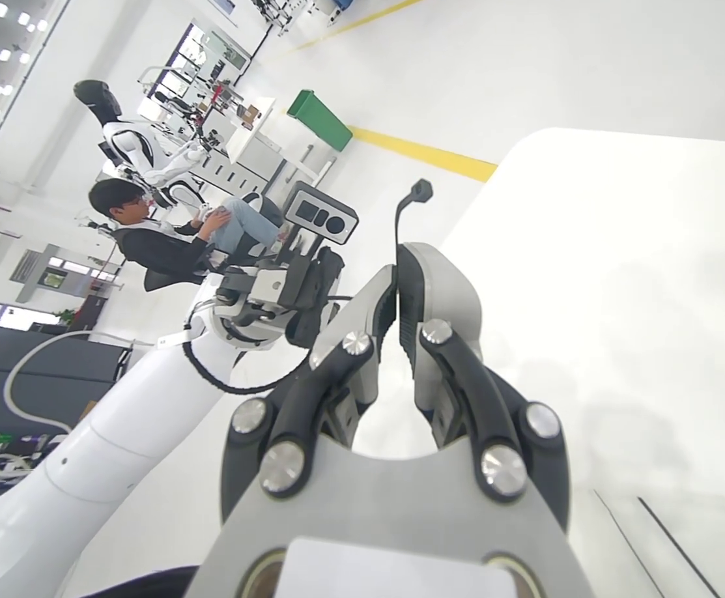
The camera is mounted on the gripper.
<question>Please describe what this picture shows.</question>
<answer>A robotic gripper holds a thin, dark object beside a white table, with another robot arm, a seated person and a black-and-white humanoid robot visible in a bright workspace.</answer>
<question>Which object has the greater depth, point [230, 61] or point [370, 113]?</question>
<answer>Point [230, 61], by depth.</answer>
<question>Between the bright green bin seen at [321, 121] and point [460, 389], what's closest to the camera?</question>
<answer>Looks like point [460, 389].</answer>
<question>So how far away from us is point [50, 164] in this picture in meters?</question>
<answer>I'd say 5.31 metres.</answer>
<question>Could you figure out which of point [255, 2] and point [96, 526] is farther away?</question>
<answer>I'd go with point [255, 2].</answer>
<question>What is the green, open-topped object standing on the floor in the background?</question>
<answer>A bin</answer>
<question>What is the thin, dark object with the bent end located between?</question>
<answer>The jaws of the gripper</answer>
